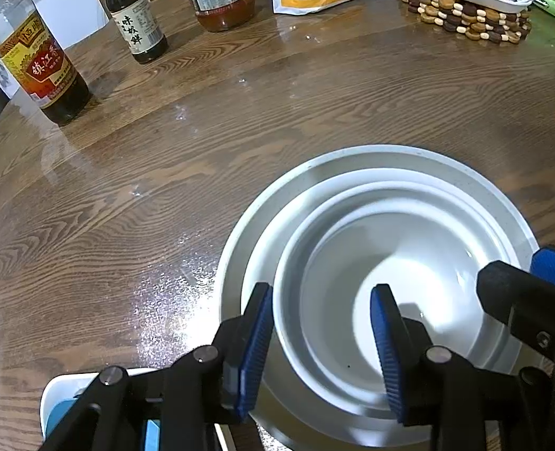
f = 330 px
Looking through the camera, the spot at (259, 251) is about 13.4 cm away.
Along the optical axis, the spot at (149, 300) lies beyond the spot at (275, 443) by 5.2 cm.
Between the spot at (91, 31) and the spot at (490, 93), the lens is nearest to the spot at (490, 93).
